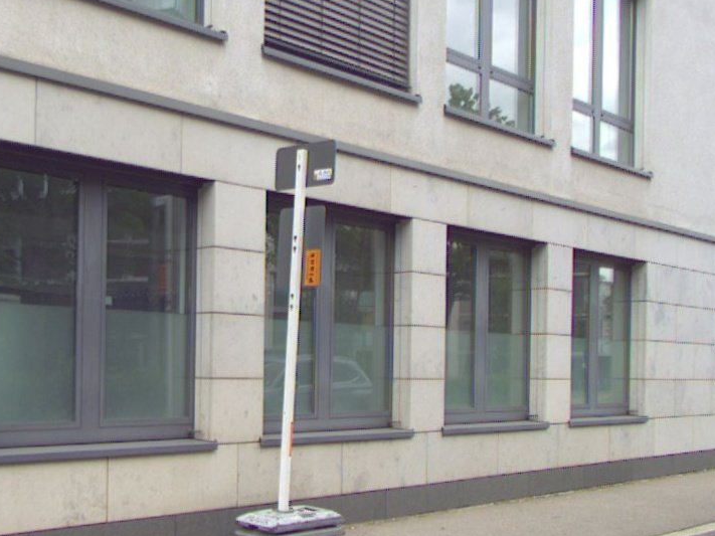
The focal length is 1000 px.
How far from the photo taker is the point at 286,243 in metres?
7.96

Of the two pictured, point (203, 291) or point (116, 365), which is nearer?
point (116, 365)

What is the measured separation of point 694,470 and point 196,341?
31.0ft

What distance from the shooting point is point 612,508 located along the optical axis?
10.9 m

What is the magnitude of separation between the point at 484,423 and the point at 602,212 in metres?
3.61

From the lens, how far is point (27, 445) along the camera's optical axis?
20.9 feet

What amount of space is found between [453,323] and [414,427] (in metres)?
1.48

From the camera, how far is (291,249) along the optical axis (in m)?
7.94

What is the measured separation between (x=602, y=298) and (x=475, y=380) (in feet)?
10.4

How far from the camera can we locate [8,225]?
10.4 meters

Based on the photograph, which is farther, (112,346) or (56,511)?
(112,346)

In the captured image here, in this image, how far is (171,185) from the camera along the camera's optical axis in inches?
304

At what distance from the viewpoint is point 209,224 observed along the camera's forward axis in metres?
7.93

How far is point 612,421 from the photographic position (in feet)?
43.5

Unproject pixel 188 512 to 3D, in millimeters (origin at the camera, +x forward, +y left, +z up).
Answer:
(7392, 1263, -1778)

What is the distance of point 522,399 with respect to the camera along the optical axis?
39.9 ft

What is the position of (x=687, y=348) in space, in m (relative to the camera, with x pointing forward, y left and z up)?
(15.12, -4.42, -1.12)

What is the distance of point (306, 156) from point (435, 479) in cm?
383

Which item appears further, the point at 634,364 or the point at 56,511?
the point at 634,364

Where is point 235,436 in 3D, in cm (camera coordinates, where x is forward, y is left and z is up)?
(786, 96, -129)

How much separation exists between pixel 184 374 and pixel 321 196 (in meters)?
2.13

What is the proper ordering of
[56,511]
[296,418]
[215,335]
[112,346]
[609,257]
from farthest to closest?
[609,257] → [296,418] → [215,335] → [112,346] → [56,511]

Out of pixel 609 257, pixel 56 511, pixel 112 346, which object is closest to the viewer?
pixel 56 511
